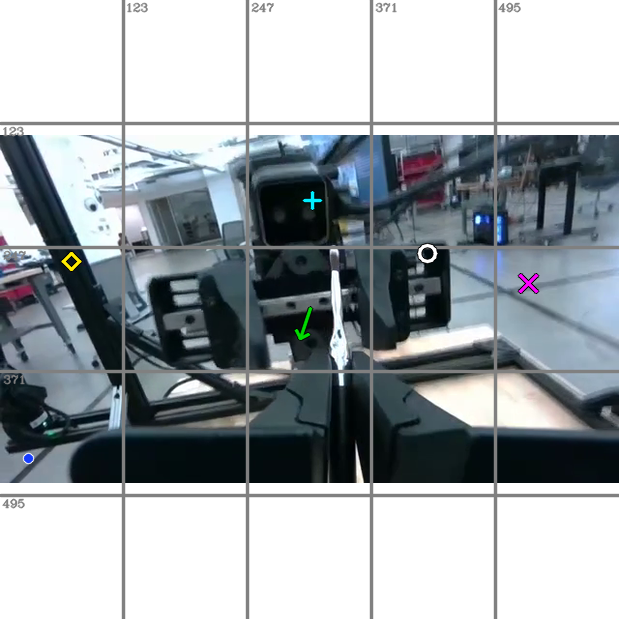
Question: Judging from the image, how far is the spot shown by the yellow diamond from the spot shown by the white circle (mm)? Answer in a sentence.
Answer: The segment joining the spot shown by the yellow diamond and the spot shown by the white circle has a length of 549 millimetres.

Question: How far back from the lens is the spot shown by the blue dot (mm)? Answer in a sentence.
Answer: Relative to the camera, the spot shown by the blue dot sits at a depth of 1936 millimetres.

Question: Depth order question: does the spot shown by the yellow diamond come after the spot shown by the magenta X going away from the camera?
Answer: No.

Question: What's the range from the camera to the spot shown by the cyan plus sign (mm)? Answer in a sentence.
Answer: Measured from the camera, the spot shown by the cyan plus sign is 197 millimetres away.

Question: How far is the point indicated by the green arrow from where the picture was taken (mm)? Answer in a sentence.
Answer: The depth at the point indicated by the green arrow is 206 millimetres.

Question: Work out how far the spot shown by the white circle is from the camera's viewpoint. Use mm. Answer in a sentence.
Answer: The camera is separated from the spot shown by the white circle by 198 millimetres.

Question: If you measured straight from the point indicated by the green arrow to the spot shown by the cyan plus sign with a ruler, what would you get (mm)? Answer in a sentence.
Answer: The distance separating the point indicated by the green arrow and the spot shown by the cyan plus sign is roughly 88 millimetres.

